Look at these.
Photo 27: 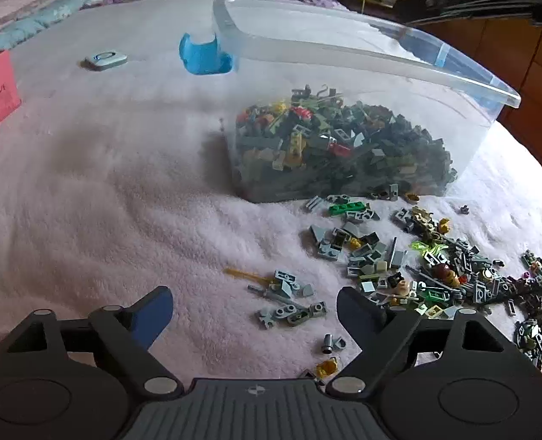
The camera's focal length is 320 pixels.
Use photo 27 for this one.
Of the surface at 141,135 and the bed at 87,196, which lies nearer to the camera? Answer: The bed at 87,196.
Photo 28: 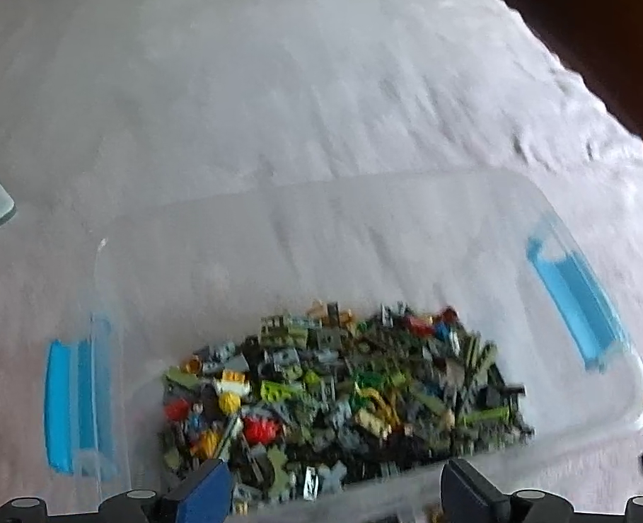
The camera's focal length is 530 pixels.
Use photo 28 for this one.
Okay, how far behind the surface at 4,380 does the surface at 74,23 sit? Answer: 18.4 in.
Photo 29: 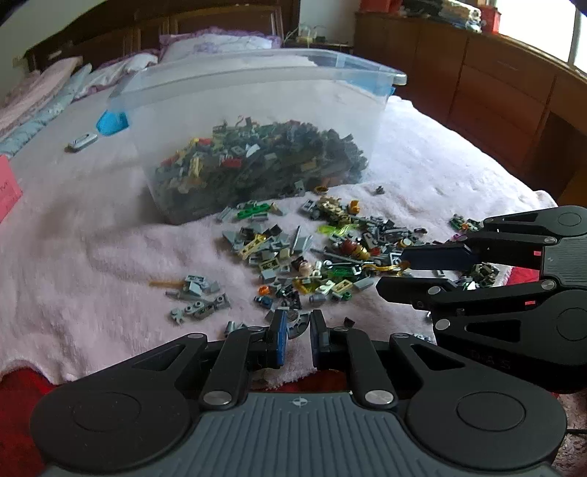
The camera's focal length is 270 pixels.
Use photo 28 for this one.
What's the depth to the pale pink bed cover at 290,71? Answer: 26.5 in.
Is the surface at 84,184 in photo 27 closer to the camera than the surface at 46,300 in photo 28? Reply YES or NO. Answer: YES.
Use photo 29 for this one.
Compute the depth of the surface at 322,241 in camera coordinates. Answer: 9.4 in.
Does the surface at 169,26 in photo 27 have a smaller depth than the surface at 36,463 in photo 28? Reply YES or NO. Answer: NO.
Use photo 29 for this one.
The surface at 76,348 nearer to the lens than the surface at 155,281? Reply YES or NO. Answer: YES.
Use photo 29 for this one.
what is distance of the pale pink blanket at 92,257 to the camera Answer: 8.3 in.
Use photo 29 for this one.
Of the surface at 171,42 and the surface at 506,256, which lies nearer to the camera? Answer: The surface at 506,256.
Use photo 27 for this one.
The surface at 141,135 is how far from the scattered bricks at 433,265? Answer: 12.0 in.
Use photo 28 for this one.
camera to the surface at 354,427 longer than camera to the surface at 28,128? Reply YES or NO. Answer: NO.
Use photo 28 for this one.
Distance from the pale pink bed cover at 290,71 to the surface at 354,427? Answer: 20.2 in.
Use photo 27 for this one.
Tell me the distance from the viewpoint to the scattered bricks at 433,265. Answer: 9.2 in.
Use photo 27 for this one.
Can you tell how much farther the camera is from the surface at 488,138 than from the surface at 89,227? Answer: 9.1 in.
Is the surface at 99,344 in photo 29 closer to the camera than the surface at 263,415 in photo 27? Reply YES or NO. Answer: NO.
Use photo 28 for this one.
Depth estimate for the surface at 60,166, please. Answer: 21.3 in.
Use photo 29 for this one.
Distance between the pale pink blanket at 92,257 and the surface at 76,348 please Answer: 3.9 in.
